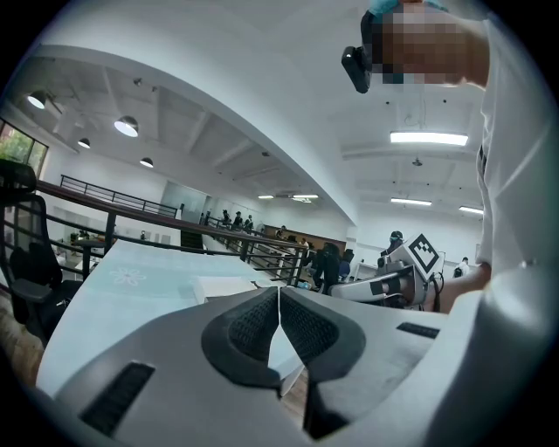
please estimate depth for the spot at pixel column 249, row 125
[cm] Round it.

127 cm.

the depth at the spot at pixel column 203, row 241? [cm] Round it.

559 cm.

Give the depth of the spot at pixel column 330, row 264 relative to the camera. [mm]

1545 mm.

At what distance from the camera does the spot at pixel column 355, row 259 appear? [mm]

4844 mm.

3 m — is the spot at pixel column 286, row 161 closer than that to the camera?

Yes.

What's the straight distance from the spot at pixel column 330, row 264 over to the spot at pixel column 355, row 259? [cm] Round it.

427 cm.

